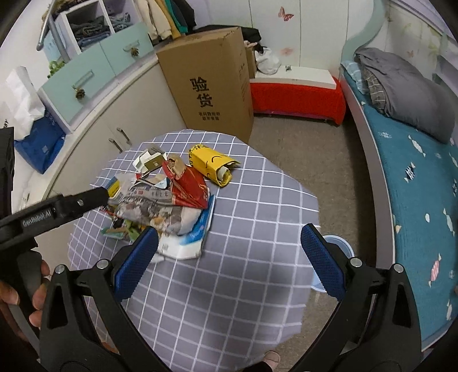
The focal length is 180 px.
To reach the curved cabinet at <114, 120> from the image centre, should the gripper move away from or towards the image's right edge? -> away from
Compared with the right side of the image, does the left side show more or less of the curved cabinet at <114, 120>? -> more
